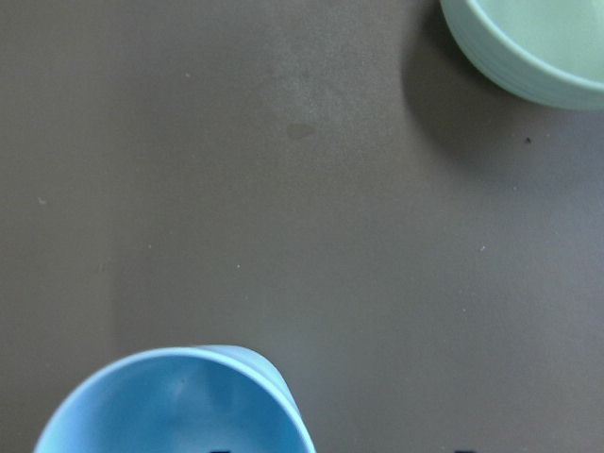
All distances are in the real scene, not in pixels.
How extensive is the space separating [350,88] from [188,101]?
8.0 centimetres

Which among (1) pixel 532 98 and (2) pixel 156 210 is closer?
(1) pixel 532 98

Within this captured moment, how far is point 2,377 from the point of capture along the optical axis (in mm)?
194

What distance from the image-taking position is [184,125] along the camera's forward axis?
0.21 metres

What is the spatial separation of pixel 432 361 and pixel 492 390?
0.094 ft

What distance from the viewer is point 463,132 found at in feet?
0.70

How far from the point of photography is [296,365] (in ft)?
0.64

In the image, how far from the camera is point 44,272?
202 mm

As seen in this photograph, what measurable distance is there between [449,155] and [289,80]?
0.09m

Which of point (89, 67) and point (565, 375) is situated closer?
point (565, 375)

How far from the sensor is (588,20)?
8.43 inches

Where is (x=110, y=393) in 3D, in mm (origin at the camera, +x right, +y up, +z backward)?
(-58, -51, -132)

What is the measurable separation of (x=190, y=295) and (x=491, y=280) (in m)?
0.14

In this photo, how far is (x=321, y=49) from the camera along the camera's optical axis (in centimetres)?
21.8

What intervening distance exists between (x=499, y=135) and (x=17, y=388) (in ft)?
0.83

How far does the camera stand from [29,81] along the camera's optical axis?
21.5 centimetres

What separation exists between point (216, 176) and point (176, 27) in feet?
0.26

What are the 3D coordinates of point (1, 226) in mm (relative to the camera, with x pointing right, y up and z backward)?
(-142, -1, -205)

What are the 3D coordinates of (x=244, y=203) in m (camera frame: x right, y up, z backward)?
(-0.028, 0.010, -0.207)

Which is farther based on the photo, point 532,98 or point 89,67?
point 89,67

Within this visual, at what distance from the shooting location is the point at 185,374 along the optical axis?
0.628 feet
